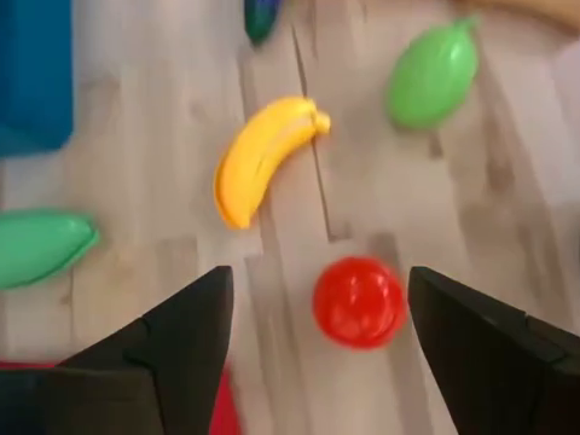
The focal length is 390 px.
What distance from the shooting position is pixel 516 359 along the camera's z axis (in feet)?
0.21

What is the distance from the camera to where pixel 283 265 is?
0.903 feet

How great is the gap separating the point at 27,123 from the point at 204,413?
23.2 centimetres

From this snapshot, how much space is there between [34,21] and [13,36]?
0.073ft

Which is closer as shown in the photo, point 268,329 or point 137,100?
point 268,329

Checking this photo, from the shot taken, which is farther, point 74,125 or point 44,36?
point 74,125

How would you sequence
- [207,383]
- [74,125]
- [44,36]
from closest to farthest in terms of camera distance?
1. [207,383]
2. [44,36]
3. [74,125]

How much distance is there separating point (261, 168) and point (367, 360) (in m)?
0.14

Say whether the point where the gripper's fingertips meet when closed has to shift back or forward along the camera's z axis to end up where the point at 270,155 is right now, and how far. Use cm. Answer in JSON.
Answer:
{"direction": "forward", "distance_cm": 13.6}

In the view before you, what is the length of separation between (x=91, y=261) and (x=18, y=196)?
0.237ft

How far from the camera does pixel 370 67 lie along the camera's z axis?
0.931ft

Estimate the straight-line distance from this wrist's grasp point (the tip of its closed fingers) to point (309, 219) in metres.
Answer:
0.17

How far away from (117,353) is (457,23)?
315mm

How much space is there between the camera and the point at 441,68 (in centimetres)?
23.4

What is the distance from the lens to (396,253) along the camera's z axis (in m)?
0.26

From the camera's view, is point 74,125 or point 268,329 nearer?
point 268,329

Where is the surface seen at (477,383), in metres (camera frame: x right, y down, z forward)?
(0.037, 0.032, 0.076)

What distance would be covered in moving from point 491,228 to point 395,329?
100mm

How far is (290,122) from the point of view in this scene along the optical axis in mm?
247

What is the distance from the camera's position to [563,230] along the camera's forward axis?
0.26 metres

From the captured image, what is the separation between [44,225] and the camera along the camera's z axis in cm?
25.1

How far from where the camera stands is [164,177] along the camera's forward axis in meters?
0.29

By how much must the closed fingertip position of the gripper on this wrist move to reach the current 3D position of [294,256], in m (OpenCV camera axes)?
(-0.009, 0.009, 0.166)

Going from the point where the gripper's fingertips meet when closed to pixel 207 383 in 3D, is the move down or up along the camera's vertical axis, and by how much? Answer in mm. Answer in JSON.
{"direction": "down", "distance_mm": 17}

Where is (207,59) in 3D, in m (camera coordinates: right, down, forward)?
(-0.061, -0.117, 0.292)

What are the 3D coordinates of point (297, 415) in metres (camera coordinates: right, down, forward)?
(0.005, 0.130, 0.259)

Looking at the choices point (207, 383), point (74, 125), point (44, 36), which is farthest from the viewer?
point (74, 125)
